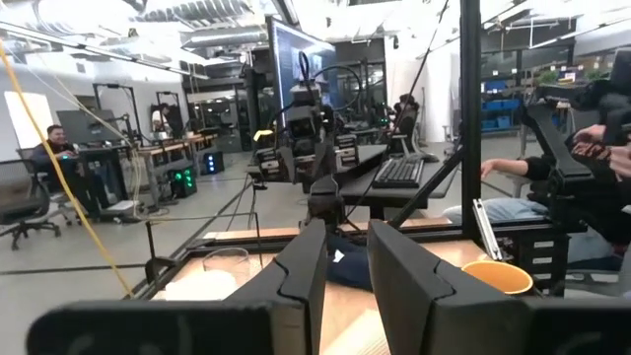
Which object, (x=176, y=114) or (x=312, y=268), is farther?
(x=176, y=114)

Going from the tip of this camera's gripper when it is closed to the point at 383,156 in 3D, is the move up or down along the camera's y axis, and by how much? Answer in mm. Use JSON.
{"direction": "up", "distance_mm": 134}

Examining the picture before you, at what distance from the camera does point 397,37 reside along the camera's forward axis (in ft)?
17.727

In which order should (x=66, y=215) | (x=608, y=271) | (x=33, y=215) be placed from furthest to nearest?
(x=66, y=215), (x=33, y=215), (x=608, y=271)

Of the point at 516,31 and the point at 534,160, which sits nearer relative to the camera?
the point at 534,160

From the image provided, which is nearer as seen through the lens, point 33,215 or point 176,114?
point 33,215

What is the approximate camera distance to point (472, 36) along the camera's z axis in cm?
69.3

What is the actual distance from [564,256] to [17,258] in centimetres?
453.5

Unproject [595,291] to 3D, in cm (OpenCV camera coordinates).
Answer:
(126.8, 50.7, 144.6)

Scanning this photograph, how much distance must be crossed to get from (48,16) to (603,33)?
780.8 cm

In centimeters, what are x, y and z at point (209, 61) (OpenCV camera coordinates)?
(-189.4, -208.0, 555.8)

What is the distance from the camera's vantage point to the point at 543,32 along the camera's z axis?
515.5cm

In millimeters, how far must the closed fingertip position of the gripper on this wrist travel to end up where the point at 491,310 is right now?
68

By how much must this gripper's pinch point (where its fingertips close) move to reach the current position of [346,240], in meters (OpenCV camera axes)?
(0.064, 0.134, 0.713)

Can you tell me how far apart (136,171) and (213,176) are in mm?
1454

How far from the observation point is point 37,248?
349.8cm

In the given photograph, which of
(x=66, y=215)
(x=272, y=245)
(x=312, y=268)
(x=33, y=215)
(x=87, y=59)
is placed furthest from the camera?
(x=87, y=59)

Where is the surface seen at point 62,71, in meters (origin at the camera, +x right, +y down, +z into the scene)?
(-3.759, -1.607, 4.652)

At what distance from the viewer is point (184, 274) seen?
743mm

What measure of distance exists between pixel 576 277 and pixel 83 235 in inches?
184.59

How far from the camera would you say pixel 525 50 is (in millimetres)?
5185

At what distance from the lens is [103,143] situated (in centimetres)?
442.8

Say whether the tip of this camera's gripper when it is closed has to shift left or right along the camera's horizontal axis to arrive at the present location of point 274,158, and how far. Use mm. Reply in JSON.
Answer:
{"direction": "left", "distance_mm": 88}

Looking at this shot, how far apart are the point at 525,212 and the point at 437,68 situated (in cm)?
425.5

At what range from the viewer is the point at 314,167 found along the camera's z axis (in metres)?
0.538

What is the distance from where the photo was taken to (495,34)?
16.845ft

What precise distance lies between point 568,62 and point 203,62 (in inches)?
238.81
